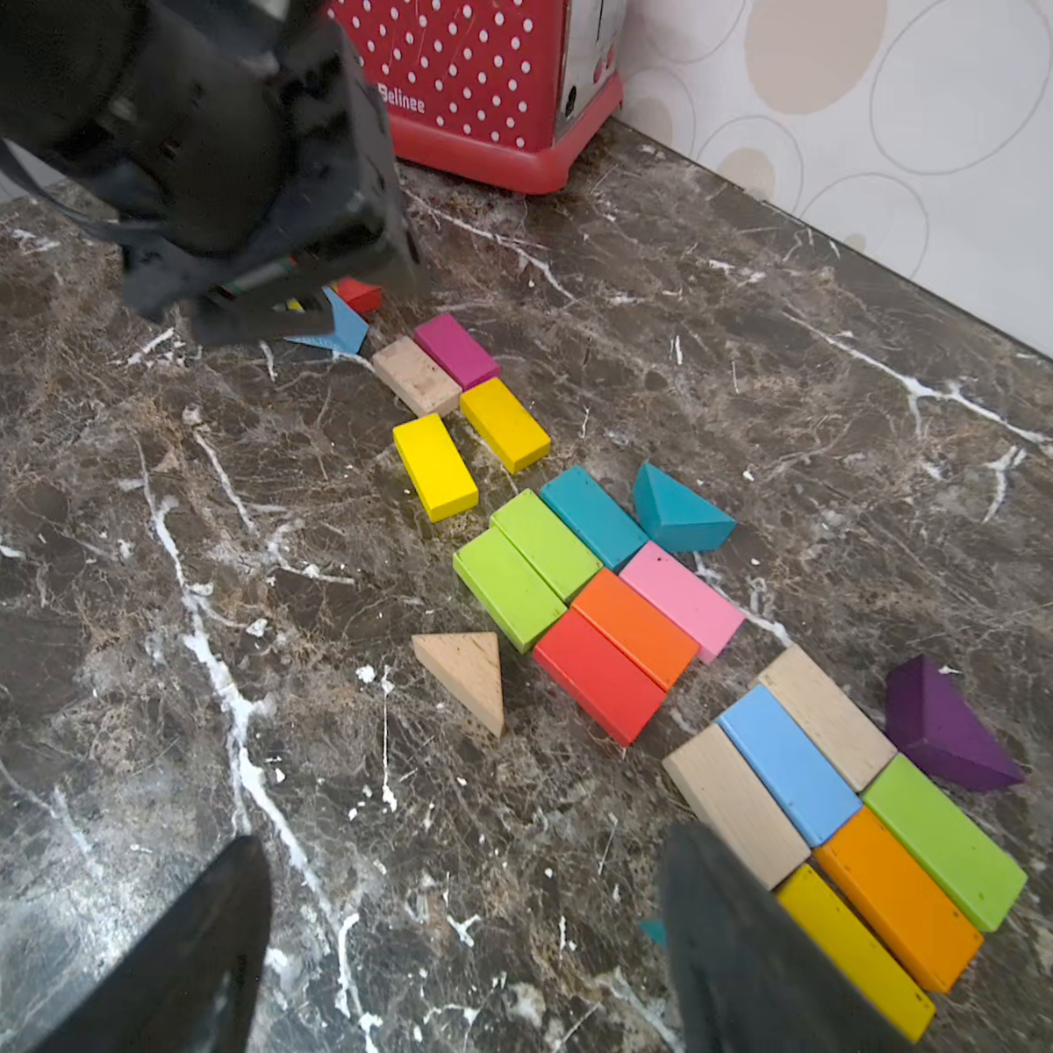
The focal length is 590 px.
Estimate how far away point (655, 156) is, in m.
0.538
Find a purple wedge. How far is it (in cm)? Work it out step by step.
Position in the image: (943, 729)
Endpoints: (913, 760), (973, 712)
Size in the image = sqrt((973 - 913)^2 + (760 - 712)^2) = 77 px
Physical size: about 3.3 cm
Distance from the camera = focal length * physical size / size in the image = 590 * 3.3 / 77 = 25.3 cm
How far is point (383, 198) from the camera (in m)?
0.198
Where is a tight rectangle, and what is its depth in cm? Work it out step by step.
Position in the image: (599, 674)
Endpoints: (576, 701), (622, 653)
Size in the image = sqrt((622 - 576)^2 + (701 - 653)^2) = 66 px
Physical size: about 3.2 cm
Distance from the camera = focal length * physical size / size in the image = 590 * 3.2 / 66 = 28.6 cm
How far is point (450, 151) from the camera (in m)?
0.482
